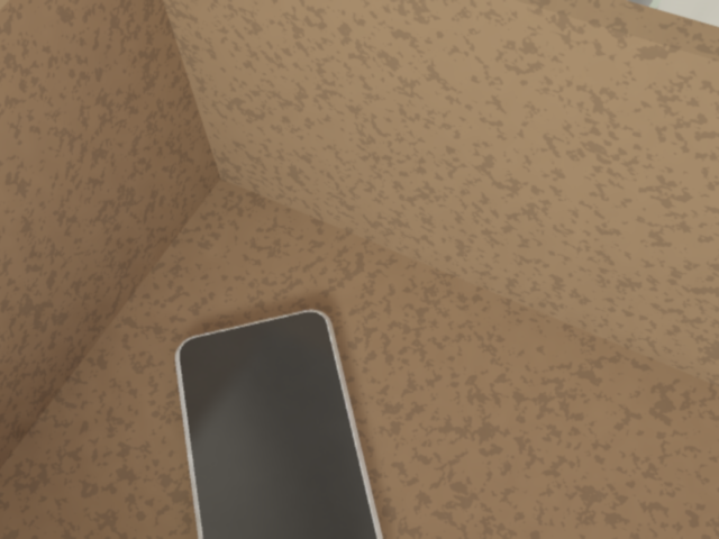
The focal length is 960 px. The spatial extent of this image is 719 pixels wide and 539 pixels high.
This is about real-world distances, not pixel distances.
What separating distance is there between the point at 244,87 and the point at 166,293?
0.344 feet

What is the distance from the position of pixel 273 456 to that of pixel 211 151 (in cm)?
15.3

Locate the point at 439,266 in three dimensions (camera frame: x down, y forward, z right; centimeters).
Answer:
(-0.1, 42.9, 3.6)

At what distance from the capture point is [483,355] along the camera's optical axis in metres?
0.407

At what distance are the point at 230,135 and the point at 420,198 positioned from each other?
9.7 cm

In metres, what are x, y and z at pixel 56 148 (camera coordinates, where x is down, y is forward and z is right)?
(-0.045, 0.350, -0.112)

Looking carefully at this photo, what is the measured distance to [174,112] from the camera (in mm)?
411

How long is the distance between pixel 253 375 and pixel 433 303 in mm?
85

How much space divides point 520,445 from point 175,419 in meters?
0.143

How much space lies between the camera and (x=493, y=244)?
392mm

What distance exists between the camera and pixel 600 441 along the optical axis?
38.3cm

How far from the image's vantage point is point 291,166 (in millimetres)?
425

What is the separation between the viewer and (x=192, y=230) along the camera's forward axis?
0.454 meters

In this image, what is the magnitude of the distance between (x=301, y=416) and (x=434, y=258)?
0.093 metres

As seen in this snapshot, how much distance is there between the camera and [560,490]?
374mm

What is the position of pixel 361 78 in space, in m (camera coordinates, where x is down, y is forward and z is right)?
(-0.070, 0.349, 0.001)

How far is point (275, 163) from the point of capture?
43.0cm

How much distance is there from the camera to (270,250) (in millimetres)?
444
